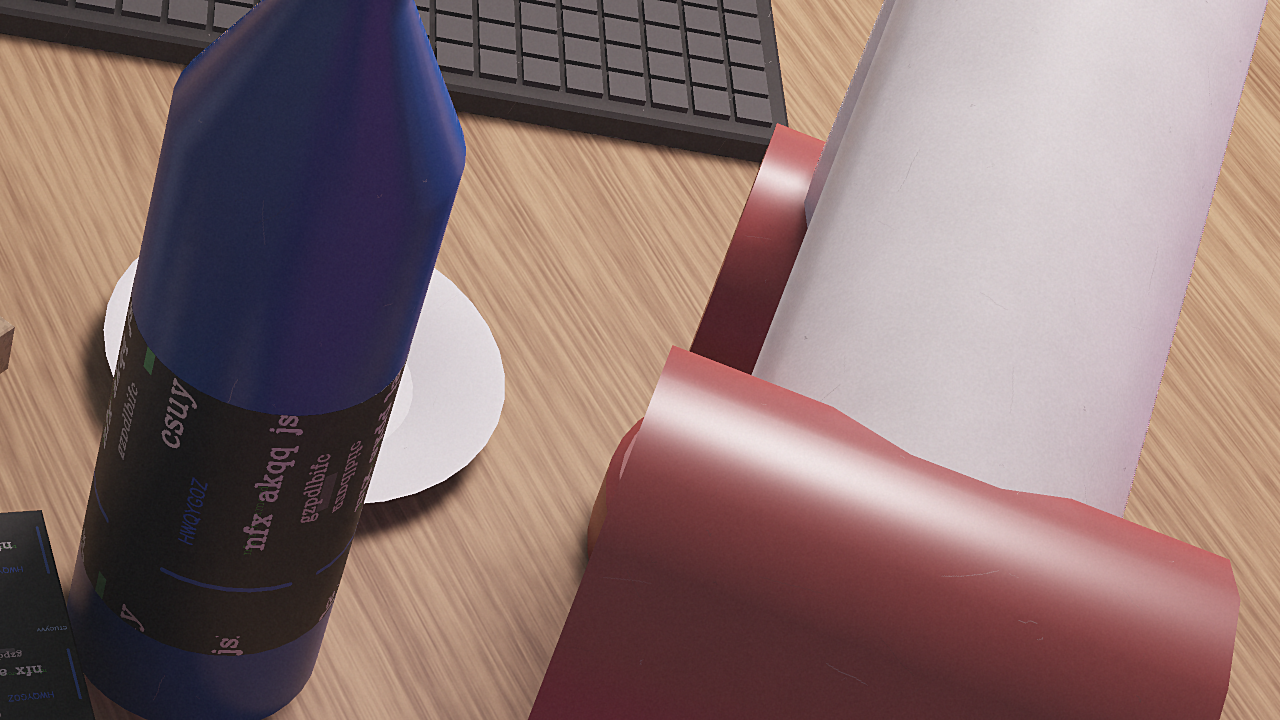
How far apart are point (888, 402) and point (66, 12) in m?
0.730

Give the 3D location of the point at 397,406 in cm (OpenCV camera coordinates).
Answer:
(-9.2, 1.8, 112.7)

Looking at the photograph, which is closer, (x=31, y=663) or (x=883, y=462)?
(x=883, y=462)

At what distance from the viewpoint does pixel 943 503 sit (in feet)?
1.783

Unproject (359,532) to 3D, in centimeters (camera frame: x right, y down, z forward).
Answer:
(-10.2, 6.3, 108.2)

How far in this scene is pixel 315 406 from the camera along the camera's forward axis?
35.31 inches

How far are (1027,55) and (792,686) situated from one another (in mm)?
166

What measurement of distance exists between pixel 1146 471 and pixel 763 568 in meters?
0.720

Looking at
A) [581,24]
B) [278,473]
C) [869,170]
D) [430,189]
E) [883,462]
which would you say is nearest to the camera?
[883,462]

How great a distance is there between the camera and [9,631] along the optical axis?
92.9 cm

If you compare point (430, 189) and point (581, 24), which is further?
point (581, 24)

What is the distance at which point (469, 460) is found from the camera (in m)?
1.101

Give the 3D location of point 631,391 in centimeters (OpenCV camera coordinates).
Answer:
(-0.3, 1.2, 117.3)

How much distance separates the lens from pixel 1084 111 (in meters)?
0.613

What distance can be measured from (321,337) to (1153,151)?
0.328 metres

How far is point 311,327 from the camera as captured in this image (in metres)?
0.871

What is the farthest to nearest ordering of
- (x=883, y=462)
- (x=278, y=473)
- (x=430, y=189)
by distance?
(x=278, y=473)
(x=430, y=189)
(x=883, y=462)

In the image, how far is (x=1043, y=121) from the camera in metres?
0.609

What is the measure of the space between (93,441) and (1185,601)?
2.015ft

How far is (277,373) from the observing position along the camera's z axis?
2.897 ft

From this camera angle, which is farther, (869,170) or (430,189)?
(430,189)

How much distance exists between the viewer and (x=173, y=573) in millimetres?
948

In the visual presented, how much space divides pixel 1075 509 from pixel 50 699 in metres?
0.446
